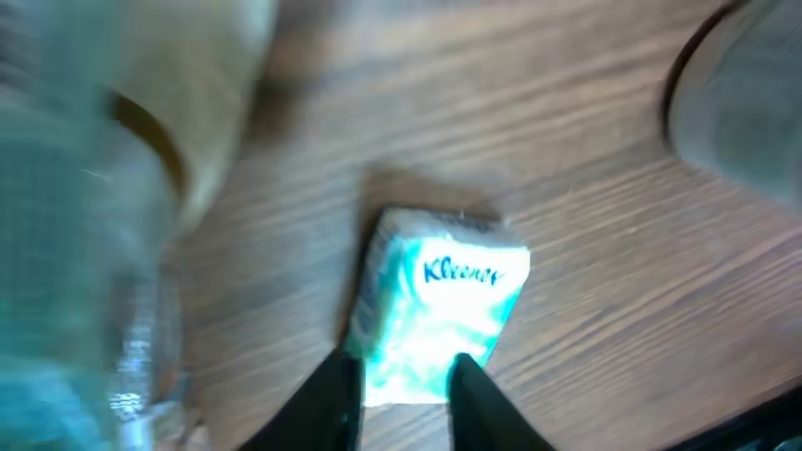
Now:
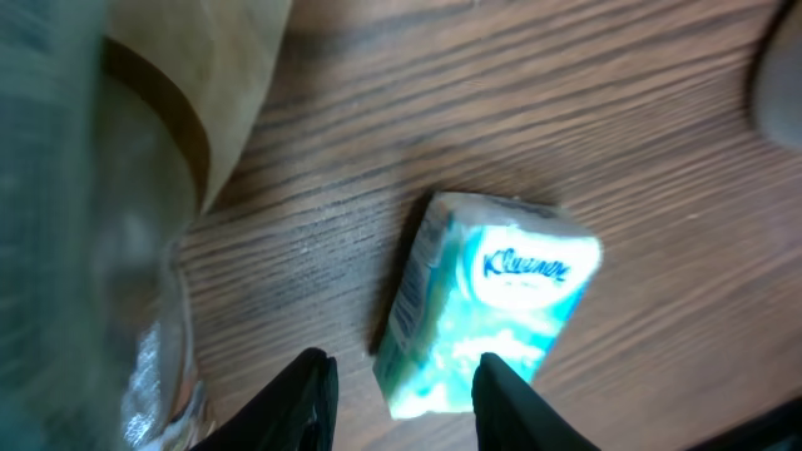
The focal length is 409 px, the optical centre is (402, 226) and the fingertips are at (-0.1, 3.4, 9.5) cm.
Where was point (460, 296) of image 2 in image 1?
[404, 299]
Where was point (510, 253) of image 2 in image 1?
[447, 261]
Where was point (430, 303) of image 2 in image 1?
[381, 305]
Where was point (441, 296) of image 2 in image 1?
[389, 298]
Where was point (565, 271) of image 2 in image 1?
[499, 277]
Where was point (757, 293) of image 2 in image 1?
[706, 301]
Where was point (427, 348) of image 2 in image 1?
[382, 344]
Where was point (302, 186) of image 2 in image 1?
[272, 204]
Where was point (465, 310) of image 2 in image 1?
[410, 310]
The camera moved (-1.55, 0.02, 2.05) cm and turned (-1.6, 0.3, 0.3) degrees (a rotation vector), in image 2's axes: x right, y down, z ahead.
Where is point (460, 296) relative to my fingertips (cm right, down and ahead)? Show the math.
Same point in image 1: (404, 299)
Lens distortion: small
Without the rotation = (404, 299) rotated by (1.6, -0.3, -0.3) degrees = (402, 287)
Shift in x = 402 − 460 = -58 px
Pixels from centre = 402 − 402 = 0 px
Depth = (focal length × move right − pixels from centre × move ahead) / shift = (409 × (-1.55) − 0 × 2.05) / (-58) = (-633.95 − 0) / (-58) = -633.95 / (-58) = 10.9 cm
Right of the camera = (x − centre x) × depth / focal length = (460 − 402) × 10.9 / 409 = 1.5 cm
Down from the camera = (y − centre y) × depth / focal length = (296 − 226) × 10.9 / 409 = 1.9 cm
Offset = (right, down, depth) − fingertips = (1.5, 1.9, 10.9) − (-0.1, 3.4, 9.5) = (1.6, -1.5, 1.4) cm
Is that point where the fingertips would close? no
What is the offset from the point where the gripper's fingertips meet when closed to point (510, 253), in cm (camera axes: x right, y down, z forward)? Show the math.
Same point in image 1: (447, 261)
Lens distortion: small
Without the rotation = (447, 261) rotated by (1.6, -0.3, -0.3) degrees = (445, 249)
Shift in x = 445 − 510 = -65 px
Pixels from centre = 445 − 402 = 43 px
Depth = (focal length × move right − pixels from centre × move ahead) / shift = (409 × (-1.55) − 43 × 2.05) / (-65) = (-633.95 − 88.15) / (-65) = -722.1 / (-65) = 11.1 cm
Right of the camera = (x − centre x) × depth / focal length = (510 − 402) × 11.1 / 409 = 2.9 cm
Down from the camera = (y − centre y) × depth / focal length = (253 − 226) × 11.1 / 409 = 0.7 cm
Offset = (right, down, depth) − fingertips = (2.9, 0.7, 11.1) − (-0.1, 3.4, 9.5) = (3.0, -2.7, 1.6) cm
Is that point where the fingertips would close? no
